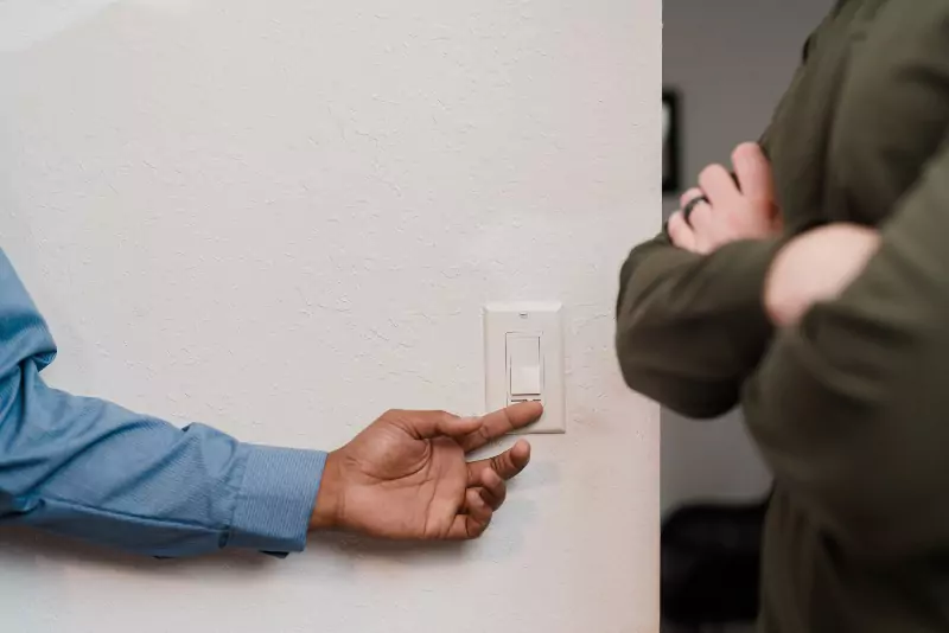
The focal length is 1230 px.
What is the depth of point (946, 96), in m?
0.750
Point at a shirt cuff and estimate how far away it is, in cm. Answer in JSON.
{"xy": [276, 498], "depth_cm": 110.2}
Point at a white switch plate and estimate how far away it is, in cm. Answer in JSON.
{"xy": [549, 358], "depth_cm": 113.9}
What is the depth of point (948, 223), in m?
0.689
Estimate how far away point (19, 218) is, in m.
1.135
